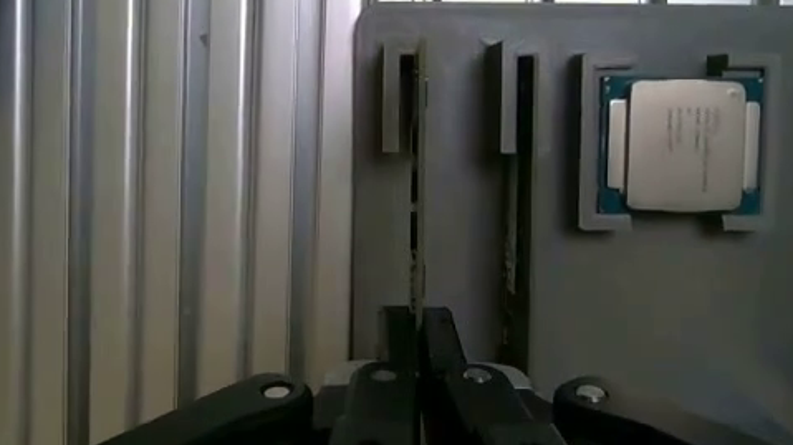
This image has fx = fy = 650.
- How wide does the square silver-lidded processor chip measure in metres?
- approximately 0.038 m
